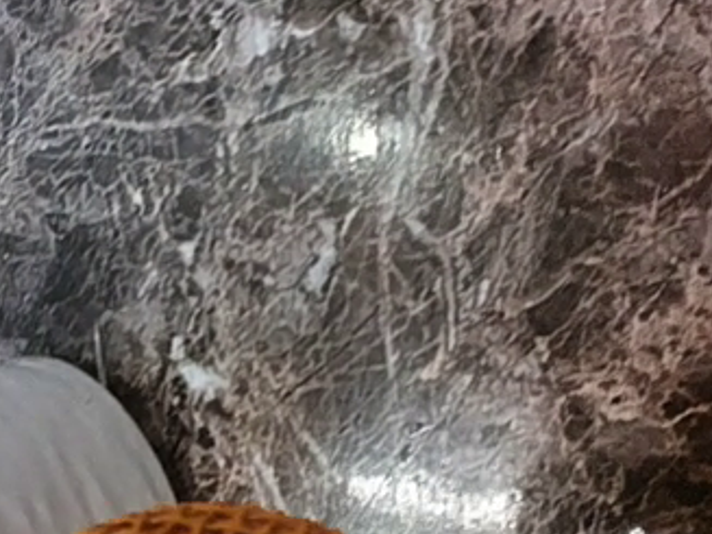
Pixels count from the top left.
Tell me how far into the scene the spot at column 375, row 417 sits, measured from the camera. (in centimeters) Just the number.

15

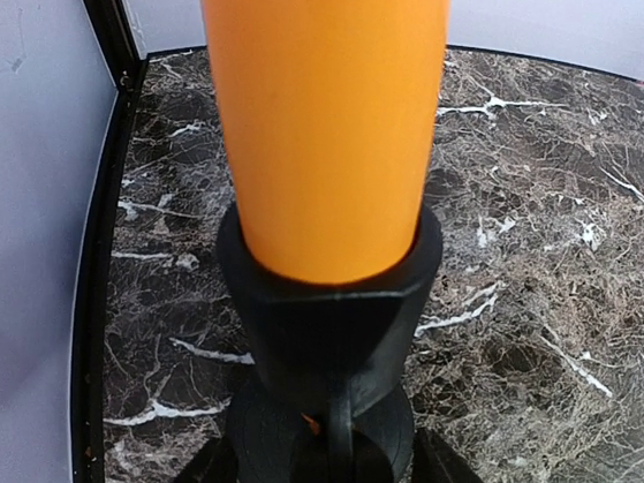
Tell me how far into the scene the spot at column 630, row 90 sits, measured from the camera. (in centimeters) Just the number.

42

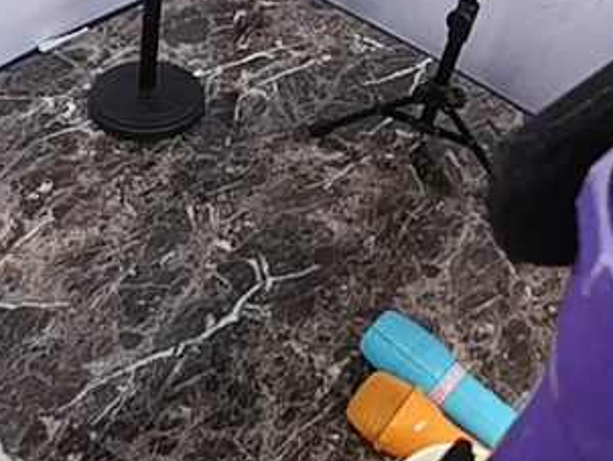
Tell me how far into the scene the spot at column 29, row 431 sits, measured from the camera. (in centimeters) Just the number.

42

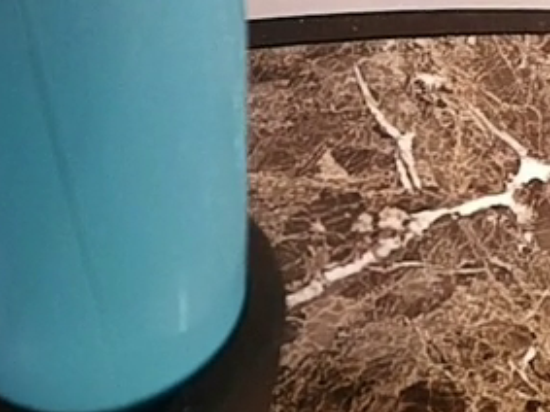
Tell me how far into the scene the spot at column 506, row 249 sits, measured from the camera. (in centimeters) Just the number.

29

